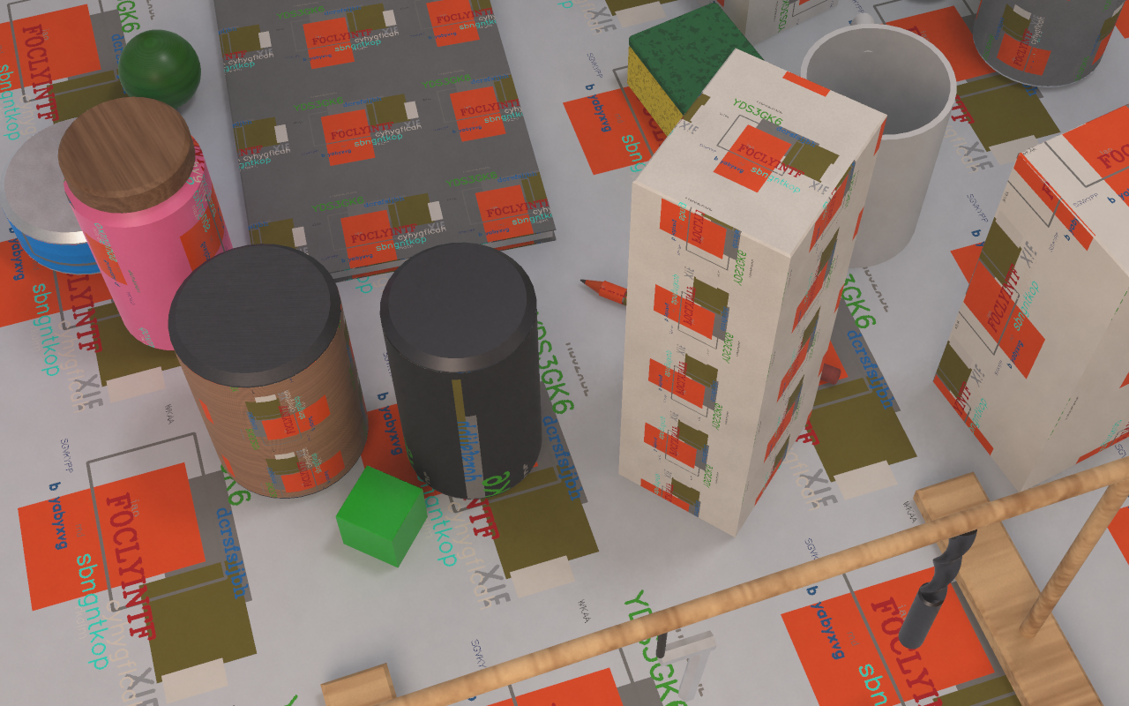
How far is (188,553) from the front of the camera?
0.710 meters

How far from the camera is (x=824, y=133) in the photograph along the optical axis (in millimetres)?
554

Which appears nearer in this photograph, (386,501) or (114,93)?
(386,501)

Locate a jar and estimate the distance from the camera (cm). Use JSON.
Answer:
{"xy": [142, 206], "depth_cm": 67.2}

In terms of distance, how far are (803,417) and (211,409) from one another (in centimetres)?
27.5

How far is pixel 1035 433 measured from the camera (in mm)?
687

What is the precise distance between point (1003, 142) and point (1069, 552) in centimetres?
30.8

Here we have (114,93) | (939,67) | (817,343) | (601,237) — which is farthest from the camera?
(114,93)

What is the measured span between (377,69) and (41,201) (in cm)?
19.9

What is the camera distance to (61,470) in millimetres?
734

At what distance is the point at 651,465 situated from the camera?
2.309 ft

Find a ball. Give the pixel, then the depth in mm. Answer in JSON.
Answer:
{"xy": [160, 67], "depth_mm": 822}

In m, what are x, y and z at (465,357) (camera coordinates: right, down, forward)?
(-0.041, 0.002, 0.622)

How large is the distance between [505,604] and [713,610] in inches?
7.86

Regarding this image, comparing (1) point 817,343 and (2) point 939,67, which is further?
(2) point 939,67

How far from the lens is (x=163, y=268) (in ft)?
2.320

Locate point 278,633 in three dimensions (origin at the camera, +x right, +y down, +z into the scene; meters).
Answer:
(-0.129, 0.127, 0.688)

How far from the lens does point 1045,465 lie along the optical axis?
708mm

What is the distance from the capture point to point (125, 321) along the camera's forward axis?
76.0 cm
